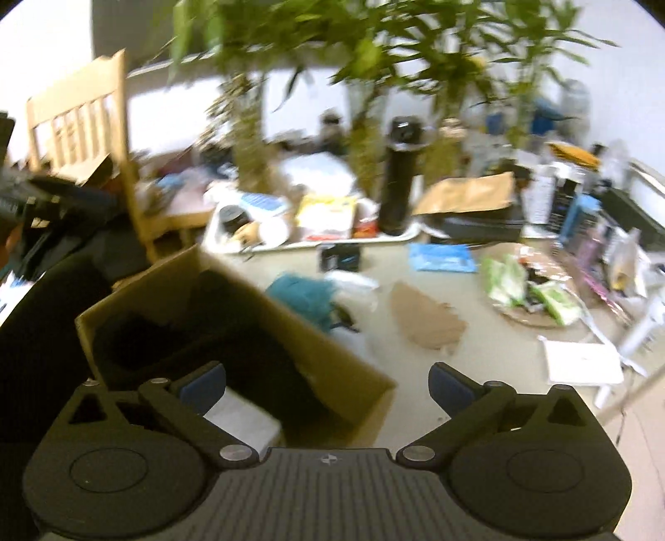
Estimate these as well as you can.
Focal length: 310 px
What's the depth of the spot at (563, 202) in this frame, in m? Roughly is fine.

roughly 0.61 m

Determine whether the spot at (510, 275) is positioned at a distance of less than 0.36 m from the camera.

no

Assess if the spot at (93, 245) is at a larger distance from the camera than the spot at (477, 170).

no

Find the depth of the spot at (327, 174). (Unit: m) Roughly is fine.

roughly 0.66 m

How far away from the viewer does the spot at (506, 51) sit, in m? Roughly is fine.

roughly 0.52 m

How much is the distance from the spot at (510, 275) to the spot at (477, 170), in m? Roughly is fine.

roughly 0.41 m

